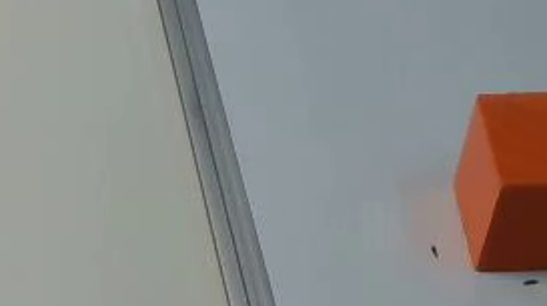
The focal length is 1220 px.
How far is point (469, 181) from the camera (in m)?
0.480
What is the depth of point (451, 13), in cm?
58.9
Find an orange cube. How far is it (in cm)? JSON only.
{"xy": [543, 183], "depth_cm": 43.9}
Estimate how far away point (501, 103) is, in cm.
46.6
